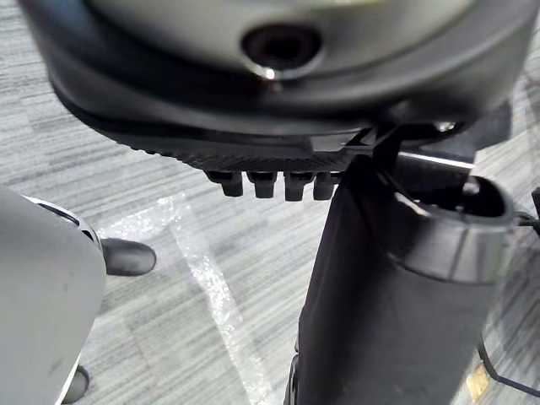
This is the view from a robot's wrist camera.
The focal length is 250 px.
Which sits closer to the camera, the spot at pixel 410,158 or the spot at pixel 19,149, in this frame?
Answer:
The spot at pixel 410,158.
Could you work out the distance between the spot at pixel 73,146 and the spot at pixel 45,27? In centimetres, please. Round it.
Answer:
59 cm.
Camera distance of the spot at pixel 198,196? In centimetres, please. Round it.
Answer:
58 cm.
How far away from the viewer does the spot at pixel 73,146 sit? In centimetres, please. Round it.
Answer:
49 cm.
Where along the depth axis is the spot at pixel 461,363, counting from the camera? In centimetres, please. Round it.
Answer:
5 cm.
